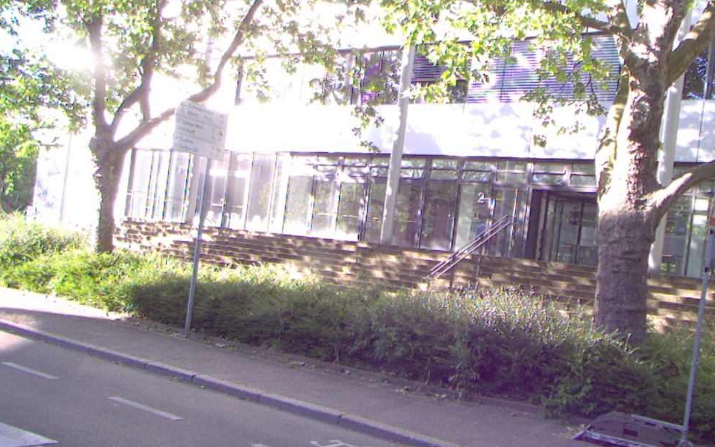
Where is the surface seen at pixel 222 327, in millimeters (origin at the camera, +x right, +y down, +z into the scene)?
(-2125, 1575, 11335)

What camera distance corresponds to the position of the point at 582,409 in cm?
785

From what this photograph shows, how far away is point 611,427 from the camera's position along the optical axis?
7078mm

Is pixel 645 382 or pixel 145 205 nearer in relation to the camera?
pixel 645 382

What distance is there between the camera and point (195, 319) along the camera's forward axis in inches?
462

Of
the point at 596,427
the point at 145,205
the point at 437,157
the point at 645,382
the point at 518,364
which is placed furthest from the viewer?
the point at 145,205

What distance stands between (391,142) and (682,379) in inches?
723

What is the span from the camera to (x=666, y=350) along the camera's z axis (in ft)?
27.5

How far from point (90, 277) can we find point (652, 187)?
996 centimetres

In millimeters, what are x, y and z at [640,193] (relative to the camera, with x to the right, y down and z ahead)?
(3428, -353, 8483)

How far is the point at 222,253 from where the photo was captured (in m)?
21.6

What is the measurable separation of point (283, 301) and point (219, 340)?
3.86 feet

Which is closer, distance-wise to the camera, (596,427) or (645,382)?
(596,427)

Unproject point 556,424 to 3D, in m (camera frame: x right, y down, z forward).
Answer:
(2.26, 2.17, 7.82)

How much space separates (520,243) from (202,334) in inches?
524

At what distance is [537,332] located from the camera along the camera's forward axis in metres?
8.63

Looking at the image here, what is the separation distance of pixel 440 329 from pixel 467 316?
18.5 inches

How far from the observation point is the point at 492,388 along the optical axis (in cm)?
858

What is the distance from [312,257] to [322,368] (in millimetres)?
10394

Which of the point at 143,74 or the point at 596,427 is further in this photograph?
the point at 143,74

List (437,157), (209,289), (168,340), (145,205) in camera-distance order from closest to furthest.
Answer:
(168,340)
(209,289)
(437,157)
(145,205)

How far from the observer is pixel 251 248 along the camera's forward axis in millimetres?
21835

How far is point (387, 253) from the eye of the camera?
776 inches
